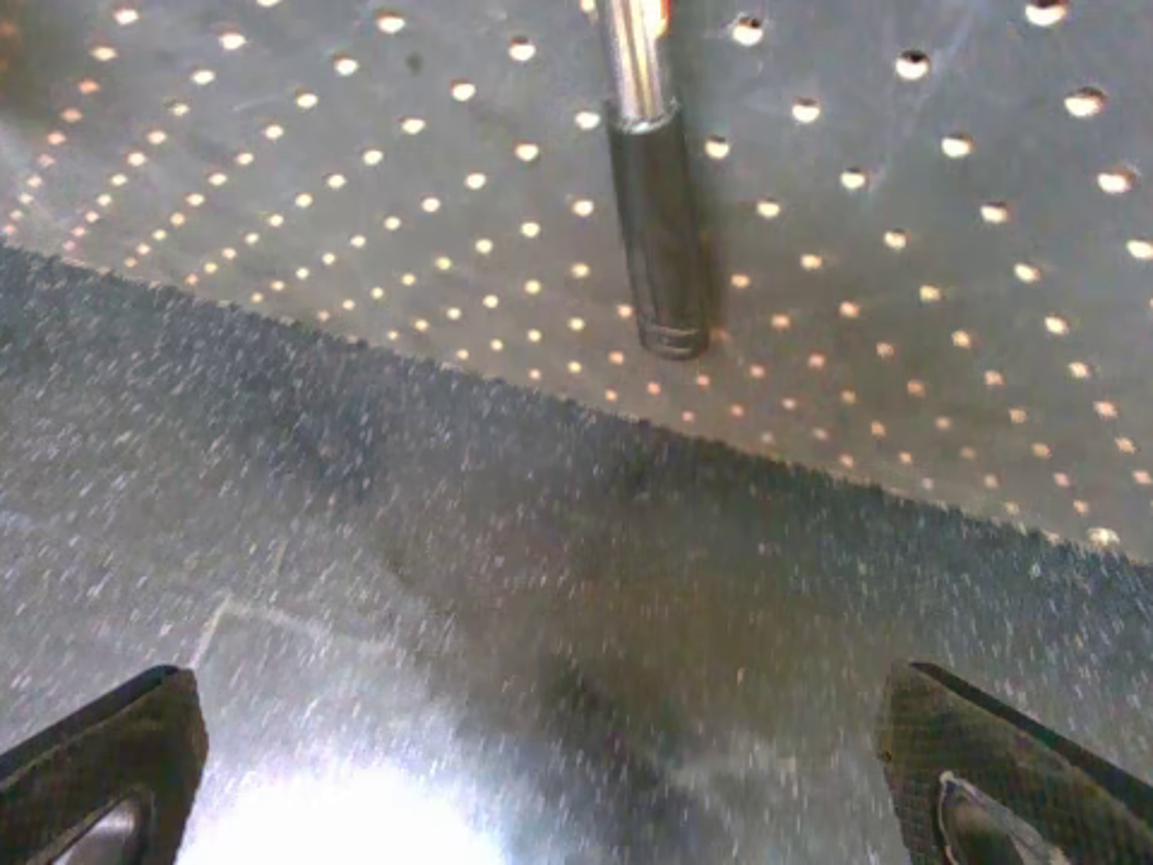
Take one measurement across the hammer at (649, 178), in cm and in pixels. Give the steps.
Physical span ≈ 1.6 cm
Endpoints: (613, 184), (694, 172)
Apparent span = √((694 − 613)² + (184 − 172)²) = 82 px
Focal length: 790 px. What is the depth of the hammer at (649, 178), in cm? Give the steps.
Depth = focal length × physical span / apparent span = 790 × 1.6 / 82 = 15.4 cm
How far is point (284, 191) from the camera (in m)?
0.211
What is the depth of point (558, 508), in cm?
26.0
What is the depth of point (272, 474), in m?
0.269
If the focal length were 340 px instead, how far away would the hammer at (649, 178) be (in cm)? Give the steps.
Depth = focal length × physical span / apparent span = 340 × 1.6 / 82 = 6.6 cm
